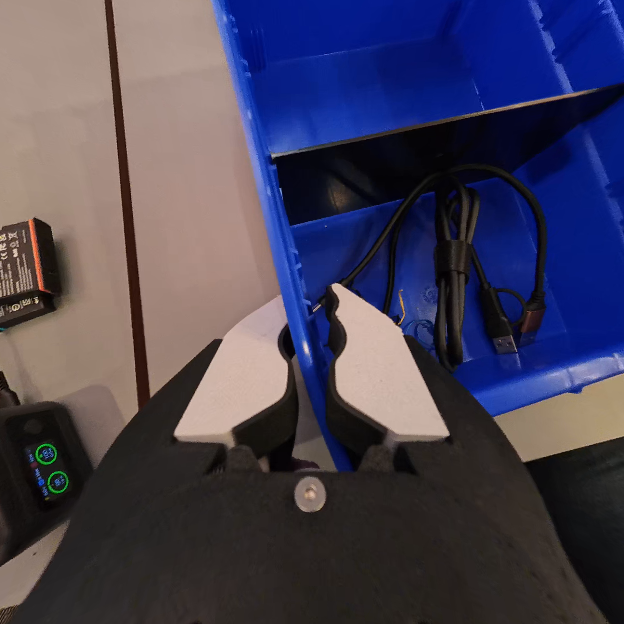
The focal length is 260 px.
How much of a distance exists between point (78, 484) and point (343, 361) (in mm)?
197

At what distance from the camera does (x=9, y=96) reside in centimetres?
22.2

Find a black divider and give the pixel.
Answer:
[406,162]

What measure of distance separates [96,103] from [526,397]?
1.264 feet

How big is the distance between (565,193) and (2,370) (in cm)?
40.9

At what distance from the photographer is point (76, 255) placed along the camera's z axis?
0.667 feet

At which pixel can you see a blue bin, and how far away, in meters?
(370, 101), 0.208 meters

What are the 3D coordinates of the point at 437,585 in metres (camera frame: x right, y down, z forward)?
(0.019, 0.041, 0.039)

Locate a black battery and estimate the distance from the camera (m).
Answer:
(27, 269), 0.182 m

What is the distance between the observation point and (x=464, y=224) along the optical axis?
15.4 centimetres

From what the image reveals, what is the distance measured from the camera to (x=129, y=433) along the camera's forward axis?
63 millimetres

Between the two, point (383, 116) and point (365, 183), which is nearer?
point (365, 183)

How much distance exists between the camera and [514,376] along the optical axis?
5.83 inches

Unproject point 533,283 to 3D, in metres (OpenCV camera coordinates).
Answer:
(0.167, -0.021, 0.197)

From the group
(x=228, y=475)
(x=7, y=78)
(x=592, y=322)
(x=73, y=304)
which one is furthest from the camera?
(x=7, y=78)

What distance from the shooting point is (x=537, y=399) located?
141 millimetres

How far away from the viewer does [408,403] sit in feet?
0.230

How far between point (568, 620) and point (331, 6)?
0.959 ft

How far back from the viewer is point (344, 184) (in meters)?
0.152

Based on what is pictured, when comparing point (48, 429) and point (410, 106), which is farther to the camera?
point (410, 106)
